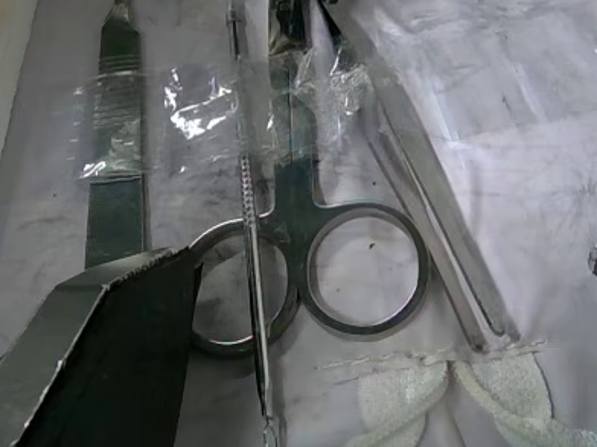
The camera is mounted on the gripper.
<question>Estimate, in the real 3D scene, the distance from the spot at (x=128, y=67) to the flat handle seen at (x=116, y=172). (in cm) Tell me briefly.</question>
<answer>Approximately 3.3 cm.</answer>
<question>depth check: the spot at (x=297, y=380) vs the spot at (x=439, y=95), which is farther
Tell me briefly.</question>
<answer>The more distant is the spot at (x=439, y=95).</answer>
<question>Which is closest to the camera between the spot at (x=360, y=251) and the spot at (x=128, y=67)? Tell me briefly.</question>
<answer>The spot at (x=360, y=251), it seems.</answer>
